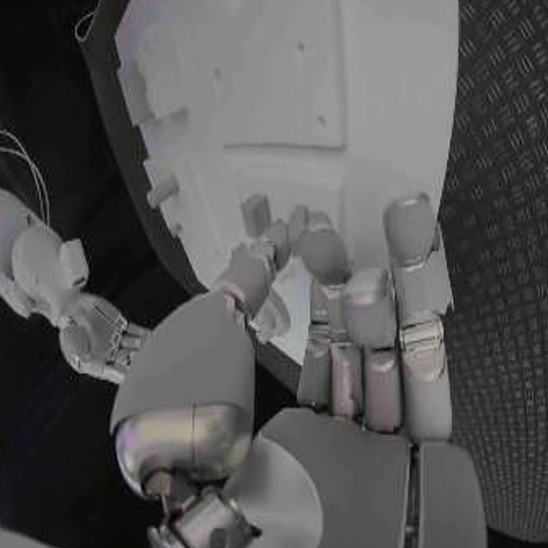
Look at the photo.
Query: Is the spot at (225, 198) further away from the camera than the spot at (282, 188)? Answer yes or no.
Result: yes
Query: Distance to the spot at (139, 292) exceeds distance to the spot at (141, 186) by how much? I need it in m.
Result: 0.668m
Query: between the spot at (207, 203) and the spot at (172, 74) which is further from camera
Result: the spot at (207, 203)
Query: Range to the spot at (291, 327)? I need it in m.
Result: 0.243m
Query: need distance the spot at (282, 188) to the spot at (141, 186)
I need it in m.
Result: 0.457m
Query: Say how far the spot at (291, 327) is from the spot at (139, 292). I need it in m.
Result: 1.168m
